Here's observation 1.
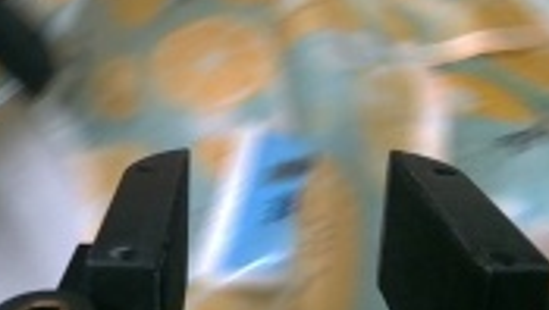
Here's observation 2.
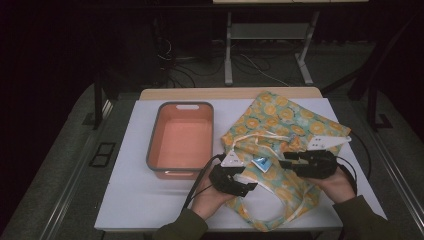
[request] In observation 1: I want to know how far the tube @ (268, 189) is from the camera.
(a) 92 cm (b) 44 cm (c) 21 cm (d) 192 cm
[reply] (c) 21 cm
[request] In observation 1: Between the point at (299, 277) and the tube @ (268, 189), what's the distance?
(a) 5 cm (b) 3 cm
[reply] (b) 3 cm
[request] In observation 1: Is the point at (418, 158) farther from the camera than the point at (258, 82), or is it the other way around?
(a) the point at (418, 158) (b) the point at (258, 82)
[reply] (b) the point at (258, 82)
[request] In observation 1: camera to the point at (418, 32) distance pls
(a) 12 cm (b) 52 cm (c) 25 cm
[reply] (c) 25 cm
